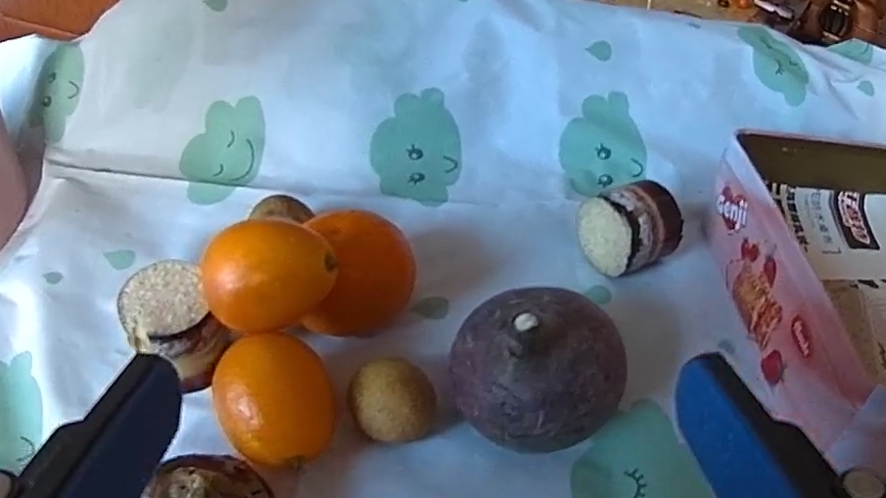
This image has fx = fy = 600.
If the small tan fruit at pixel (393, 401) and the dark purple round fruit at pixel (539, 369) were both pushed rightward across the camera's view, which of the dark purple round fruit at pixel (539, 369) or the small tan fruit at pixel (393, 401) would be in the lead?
the dark purple round fruit
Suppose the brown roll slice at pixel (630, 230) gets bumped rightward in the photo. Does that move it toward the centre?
no
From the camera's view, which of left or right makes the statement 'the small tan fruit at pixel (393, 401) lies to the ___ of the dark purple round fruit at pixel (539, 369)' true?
left
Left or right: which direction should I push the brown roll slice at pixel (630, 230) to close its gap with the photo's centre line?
left
